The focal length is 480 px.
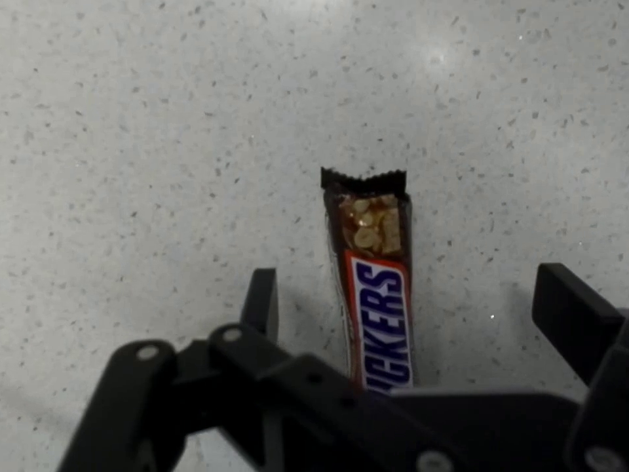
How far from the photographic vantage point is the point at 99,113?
0.640 ft

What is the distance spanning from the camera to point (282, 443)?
0.09 m

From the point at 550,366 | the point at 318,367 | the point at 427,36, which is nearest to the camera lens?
the point at 318,367

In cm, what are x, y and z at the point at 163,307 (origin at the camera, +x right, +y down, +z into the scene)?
(-6.6, 3.1, 20.9)

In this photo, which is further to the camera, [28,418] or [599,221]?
[28,418]

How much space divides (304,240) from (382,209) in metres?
0.04

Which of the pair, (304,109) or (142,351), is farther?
(304,109)

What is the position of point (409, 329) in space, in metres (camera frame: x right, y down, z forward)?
(0.038, 0.037, 0.188)

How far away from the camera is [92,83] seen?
193 millimetres

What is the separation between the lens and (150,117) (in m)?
0.20

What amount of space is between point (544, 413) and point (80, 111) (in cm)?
19.3

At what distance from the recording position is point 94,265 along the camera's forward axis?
8.13 inches

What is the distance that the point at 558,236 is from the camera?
0.20m

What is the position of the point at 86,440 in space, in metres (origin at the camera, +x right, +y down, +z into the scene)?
(-0.039, 0.035, 0.082)

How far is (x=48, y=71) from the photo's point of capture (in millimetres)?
192

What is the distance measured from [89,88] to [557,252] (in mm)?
204

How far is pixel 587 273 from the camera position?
20.2cm

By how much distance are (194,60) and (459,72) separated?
10.5 centimetres

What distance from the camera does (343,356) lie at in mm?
211

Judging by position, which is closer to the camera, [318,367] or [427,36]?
[318,367]

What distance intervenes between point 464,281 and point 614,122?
0.09 metres

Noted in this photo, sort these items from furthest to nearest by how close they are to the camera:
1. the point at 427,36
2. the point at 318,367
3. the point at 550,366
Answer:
the point at 550,366 → the point at 427,36 → the point at 318,367

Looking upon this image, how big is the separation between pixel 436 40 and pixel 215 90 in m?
0.09
